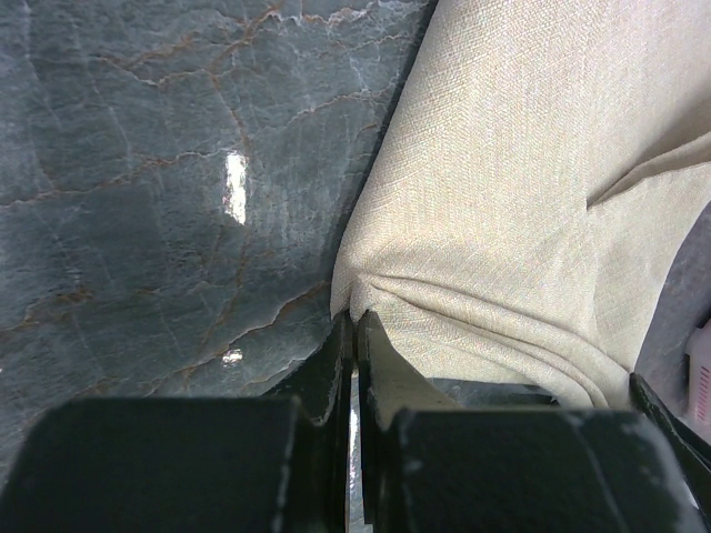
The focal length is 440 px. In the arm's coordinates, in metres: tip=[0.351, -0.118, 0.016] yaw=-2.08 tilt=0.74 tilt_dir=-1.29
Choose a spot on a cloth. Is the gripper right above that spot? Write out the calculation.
Cloth: at (537, 191)
Spot straight below the gripper: (345, 313)
Error right in the picture ≈ 0.093 m
Error up in the picture ≈ 0.034 m
Picture right, in the arm's axes = (cos(yaw), sin(yaw)) = (cos(-2.08), sin(-2.08)) = (-0.487, -0.873)
Picture up, in the arm's axes = (-sin(yaw), cos(yaw)) = (0.873, -0.487)
Move = error right · picture right + error up · picture up = 0.093 · (-0.487, -0.873) + 0.034 · (0.873, -0.487) = (-0.016, -0.098) m
Goal = tip + move = (0.351, -0.118) + (-0.016, -0.098) = (0.335, -0.216) m
Length of the move = √((-0.016)² + (-0.098)²) = 0.099 m
Lined up (within 0.02 m)? 0.099 ≥ 0.02, so no
